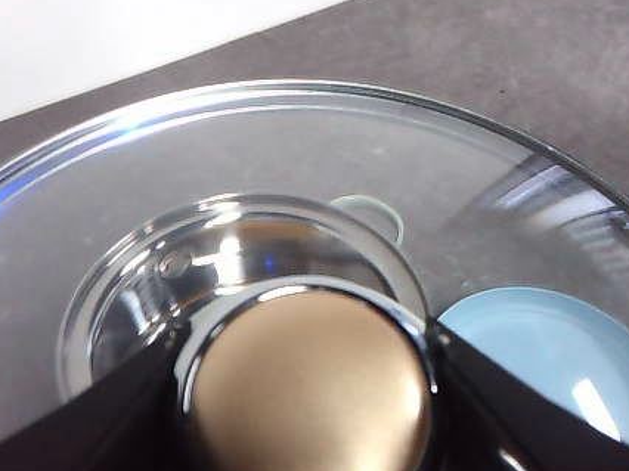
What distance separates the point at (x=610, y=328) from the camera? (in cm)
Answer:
56.3 cm
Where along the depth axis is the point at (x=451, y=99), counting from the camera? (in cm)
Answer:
80.5 cm
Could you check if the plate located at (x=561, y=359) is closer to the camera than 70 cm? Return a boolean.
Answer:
true
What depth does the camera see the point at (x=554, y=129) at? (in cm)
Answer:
76.7 cm
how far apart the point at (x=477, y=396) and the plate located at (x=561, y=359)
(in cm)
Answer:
49.9 cm
